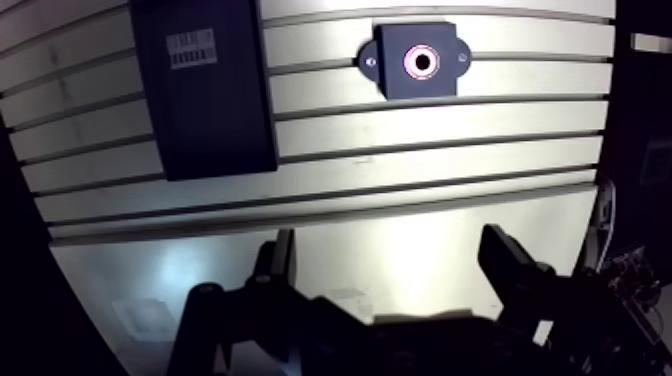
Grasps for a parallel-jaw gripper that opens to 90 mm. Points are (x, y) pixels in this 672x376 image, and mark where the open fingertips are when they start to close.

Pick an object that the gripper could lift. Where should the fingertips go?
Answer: [[403, 15], [407, 100]]

